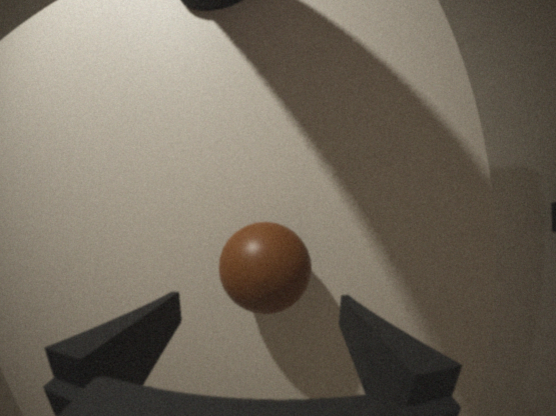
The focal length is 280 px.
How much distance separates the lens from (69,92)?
0.237m

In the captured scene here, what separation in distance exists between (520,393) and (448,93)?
1888 millimetres

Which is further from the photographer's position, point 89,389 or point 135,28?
point 135,28

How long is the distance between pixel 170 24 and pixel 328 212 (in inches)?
9.70

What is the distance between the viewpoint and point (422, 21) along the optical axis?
0.226 meters

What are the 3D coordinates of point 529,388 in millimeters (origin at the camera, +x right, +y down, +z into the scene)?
(1524, 1069, 947)

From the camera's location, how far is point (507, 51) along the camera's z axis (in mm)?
942

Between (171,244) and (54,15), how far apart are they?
375 millimetres

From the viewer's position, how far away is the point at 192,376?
235mm

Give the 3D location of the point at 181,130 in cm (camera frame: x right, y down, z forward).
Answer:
(-8.5, -6.9, 23.4)

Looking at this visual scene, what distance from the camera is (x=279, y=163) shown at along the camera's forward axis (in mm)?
232

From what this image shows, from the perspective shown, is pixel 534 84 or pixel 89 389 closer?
pixel 89 389

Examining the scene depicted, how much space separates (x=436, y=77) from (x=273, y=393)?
350mm

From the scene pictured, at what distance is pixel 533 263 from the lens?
0.948 meters

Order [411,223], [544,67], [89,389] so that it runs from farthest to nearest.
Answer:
[544,67] > [411,223] > [89,389]

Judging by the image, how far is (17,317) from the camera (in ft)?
0.795

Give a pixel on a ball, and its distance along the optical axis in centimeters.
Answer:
(264, 268), 16.6 centimeters

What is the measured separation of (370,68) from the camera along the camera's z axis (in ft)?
0.750
